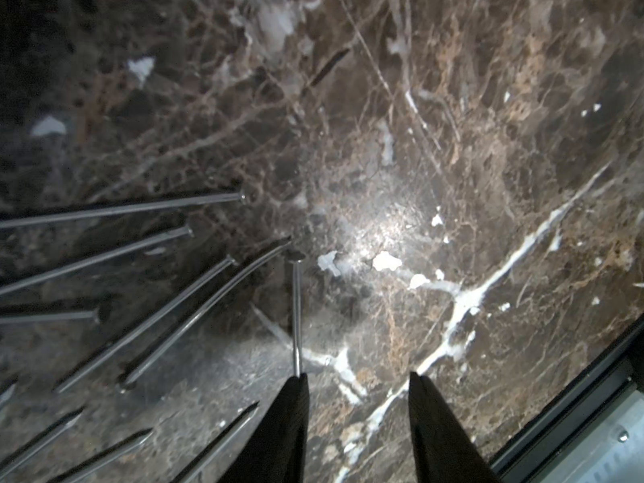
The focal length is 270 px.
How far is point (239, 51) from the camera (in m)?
0.082
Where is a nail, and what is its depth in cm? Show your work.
Position in the image: (228, 260)
Endpoints: (54, 390), (233, 258)
Size in the image = √((233 - 54)² + (390 - 258)²) = 222 px
Actual size ≈ 7.1 cm
Distance = focal length × actual size / size in the image = 270 × 7.1 / 222 = 8.6 cm
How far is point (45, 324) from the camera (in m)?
0.085
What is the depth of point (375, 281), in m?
0.117
